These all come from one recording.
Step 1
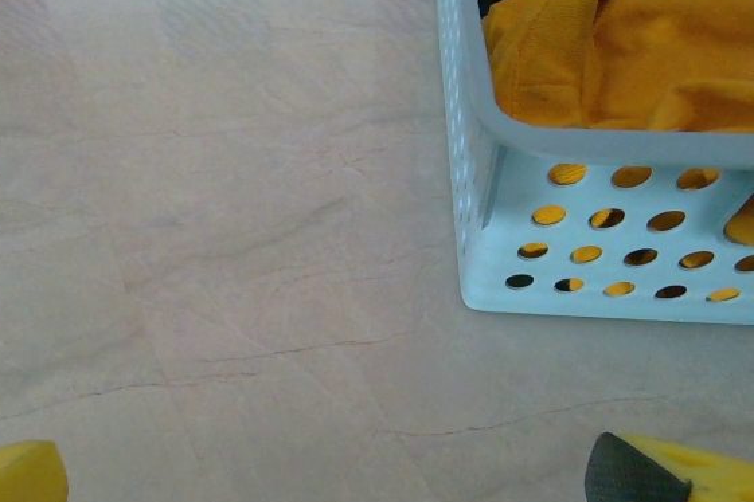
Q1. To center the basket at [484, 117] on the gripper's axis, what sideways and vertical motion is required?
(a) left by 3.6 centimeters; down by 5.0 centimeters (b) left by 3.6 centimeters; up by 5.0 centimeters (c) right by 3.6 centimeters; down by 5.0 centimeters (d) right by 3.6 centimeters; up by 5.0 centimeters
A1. d

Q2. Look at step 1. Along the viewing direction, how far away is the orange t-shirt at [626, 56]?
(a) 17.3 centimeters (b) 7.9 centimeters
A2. a

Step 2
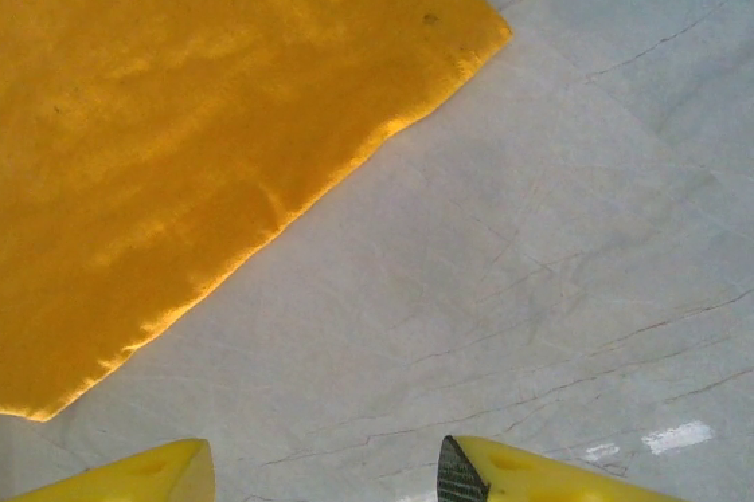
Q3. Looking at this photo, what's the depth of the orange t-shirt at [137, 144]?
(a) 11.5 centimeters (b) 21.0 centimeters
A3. b

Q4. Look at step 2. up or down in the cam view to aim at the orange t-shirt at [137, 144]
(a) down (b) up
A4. b

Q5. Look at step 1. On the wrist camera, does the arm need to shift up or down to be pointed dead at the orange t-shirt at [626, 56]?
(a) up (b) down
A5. a

